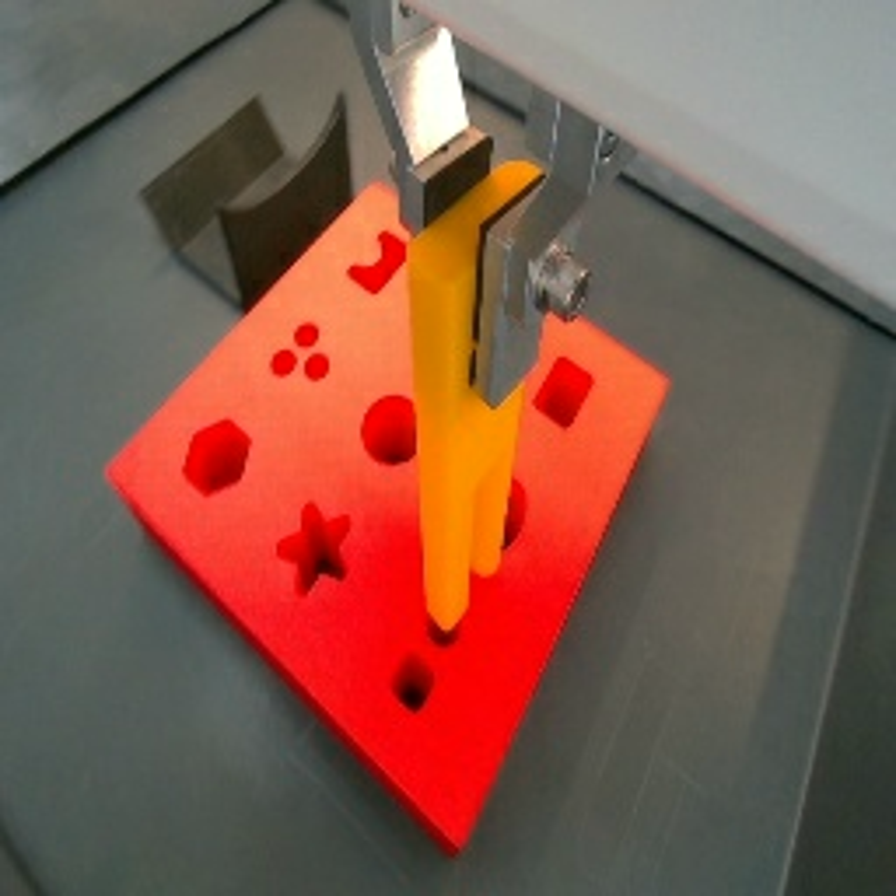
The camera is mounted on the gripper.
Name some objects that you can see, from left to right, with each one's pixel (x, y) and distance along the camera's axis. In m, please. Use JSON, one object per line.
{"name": "curved gray metal bracket", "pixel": [236, 208], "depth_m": 0.352}
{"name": "red shape sorting board", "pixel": [281, 474], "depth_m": 0.295}

